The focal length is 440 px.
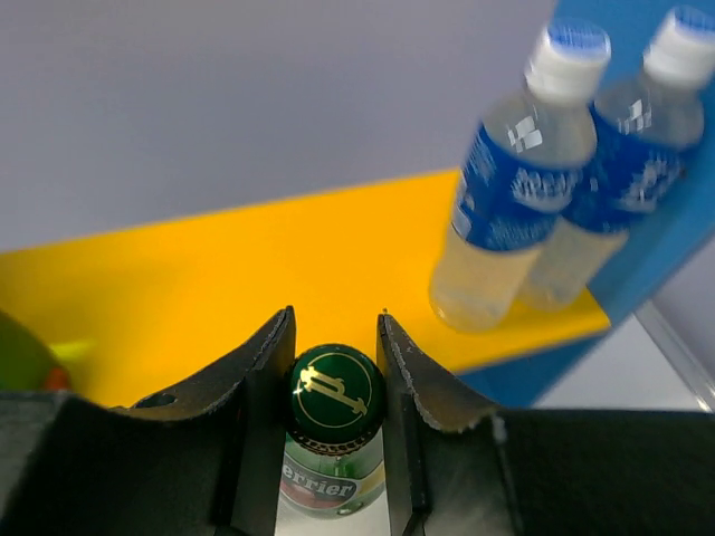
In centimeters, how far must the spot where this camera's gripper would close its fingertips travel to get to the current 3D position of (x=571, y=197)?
16.7

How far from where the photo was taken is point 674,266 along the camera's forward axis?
27.9 cm

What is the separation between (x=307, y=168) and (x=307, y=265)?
11.42 inches

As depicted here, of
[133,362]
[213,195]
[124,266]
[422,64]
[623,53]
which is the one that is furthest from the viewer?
[213,195]

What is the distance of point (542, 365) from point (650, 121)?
28.7cm

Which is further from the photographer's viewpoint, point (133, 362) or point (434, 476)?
point (133, 362)

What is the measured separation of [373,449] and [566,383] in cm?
55.4

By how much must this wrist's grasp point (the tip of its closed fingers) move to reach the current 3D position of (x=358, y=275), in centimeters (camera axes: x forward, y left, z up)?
(20.6, -0.8, 1.4)

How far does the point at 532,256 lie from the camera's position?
274 millimetres

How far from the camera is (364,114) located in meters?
0.569

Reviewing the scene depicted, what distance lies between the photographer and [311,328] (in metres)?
0.327

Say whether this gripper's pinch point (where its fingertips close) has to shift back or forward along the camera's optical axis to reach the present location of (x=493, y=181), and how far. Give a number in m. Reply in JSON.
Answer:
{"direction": "forward", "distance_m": 0.075}

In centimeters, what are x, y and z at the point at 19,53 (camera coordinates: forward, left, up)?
(40.8, 31.6, 20.5)

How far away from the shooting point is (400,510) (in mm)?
70

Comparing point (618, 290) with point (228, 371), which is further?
point (618, 290)

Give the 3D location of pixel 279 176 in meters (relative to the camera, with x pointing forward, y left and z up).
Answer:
(0.611, 0.106, 0.131)

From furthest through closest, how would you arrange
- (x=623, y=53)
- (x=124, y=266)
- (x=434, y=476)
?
(x=124, y=266) > (x=623, y=53) > (x=434, y=476)

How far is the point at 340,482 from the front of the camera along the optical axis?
14.1 cm

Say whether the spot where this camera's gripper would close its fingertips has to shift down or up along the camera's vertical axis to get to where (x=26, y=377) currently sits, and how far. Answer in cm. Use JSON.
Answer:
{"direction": "down", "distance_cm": 4.7}

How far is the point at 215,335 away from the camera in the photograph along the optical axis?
0.320 m

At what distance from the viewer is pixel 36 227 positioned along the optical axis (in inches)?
21.92

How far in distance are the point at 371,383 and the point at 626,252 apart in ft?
0.908

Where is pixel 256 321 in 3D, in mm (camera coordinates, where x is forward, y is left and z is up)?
(329, 75, -38)

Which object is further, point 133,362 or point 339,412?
point 133,362

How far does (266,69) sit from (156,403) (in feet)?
1.593

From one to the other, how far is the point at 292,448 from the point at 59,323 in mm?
277

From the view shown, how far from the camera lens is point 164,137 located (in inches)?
20.32
